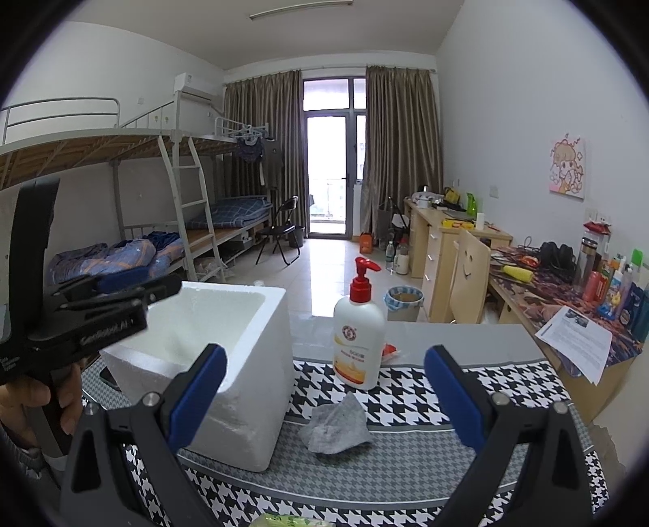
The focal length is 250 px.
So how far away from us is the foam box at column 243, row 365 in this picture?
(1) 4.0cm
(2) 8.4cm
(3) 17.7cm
3
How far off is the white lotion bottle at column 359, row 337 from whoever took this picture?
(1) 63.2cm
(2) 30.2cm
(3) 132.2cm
2
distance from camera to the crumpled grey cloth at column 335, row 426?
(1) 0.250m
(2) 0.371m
1
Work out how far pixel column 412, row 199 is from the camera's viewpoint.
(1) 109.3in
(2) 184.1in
1
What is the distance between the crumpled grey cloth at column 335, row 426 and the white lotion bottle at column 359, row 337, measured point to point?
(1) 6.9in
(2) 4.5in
2
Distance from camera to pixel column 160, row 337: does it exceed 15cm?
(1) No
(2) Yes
2
